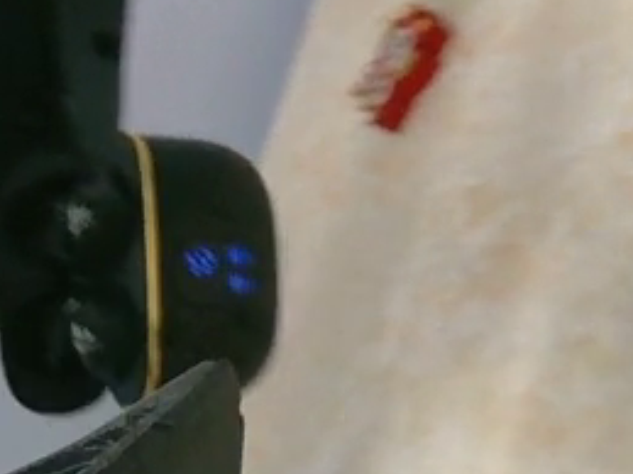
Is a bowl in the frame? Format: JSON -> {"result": false}
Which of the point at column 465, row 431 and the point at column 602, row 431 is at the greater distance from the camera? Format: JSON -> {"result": "point at column 465, row 431"}
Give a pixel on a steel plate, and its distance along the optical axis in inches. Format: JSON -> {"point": null, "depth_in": null}
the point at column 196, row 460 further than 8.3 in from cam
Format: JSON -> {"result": false}
